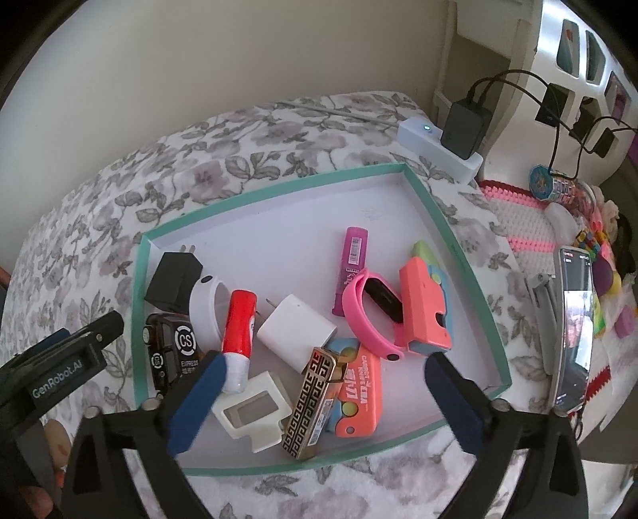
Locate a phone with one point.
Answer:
(574, 327)

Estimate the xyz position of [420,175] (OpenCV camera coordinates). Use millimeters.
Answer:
(115, -125, 256)

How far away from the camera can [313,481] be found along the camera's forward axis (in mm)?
140

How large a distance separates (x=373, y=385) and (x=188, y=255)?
184 millimetres

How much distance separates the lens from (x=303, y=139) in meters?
0.291

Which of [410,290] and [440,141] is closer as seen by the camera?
[410,290]

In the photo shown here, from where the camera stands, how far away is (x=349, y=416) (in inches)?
5.65

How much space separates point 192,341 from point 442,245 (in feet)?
0.705

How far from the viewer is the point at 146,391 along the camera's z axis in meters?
0.155

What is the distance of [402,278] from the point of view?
0.173 meters

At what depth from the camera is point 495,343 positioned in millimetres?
153

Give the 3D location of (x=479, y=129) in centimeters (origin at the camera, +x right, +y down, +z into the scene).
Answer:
(16.5, -16.1, 18.3)

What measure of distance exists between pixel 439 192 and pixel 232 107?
0.415 m

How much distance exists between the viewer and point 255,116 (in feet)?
1.098

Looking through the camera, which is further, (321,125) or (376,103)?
(376,103)

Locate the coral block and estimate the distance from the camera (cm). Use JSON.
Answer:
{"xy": [425, 308], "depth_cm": 15.0}

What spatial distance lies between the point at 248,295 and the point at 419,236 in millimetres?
161

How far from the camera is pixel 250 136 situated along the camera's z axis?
30.7 centimetres

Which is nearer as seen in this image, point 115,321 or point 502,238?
point 115,321
